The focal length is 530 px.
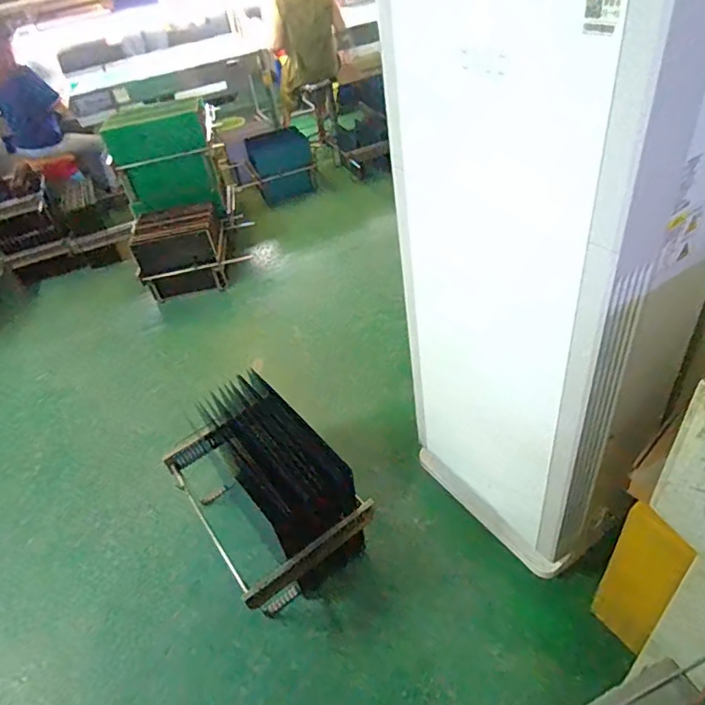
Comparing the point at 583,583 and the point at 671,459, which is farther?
the point at 583,583

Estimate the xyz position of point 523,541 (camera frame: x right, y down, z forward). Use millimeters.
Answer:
(513, 567, 1581)

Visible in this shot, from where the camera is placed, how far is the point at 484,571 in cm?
160.0

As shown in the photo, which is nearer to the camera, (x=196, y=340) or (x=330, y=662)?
(x=330, y=662)

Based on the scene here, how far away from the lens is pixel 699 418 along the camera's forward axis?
0.64m

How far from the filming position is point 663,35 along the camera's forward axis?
0.63 meters

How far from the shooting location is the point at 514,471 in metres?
1.60

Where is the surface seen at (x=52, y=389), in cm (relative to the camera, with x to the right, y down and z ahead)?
(-144.0, 17.9, 252.3)

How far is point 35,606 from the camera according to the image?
1.68m

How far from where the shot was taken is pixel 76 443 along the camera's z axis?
2.22m

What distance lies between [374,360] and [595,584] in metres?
1.18

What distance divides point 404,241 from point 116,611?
56.00 inches

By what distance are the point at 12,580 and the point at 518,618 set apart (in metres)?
1.62

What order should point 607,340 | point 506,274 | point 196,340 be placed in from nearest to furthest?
point 607,340 → point 506,274 → point 196,340

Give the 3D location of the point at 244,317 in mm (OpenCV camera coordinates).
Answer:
(-547, -175, 2668)

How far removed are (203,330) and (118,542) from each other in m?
1.16

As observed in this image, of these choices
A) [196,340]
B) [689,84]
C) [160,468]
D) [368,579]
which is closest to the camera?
[689,84]

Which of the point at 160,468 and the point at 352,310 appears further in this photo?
the point at 352,310

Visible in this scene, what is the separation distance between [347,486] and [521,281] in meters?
0.76

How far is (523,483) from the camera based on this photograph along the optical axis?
5.165ft

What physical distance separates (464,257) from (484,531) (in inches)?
35.54

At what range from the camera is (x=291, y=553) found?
1.45 m

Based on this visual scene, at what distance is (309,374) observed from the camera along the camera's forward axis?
227.8cm
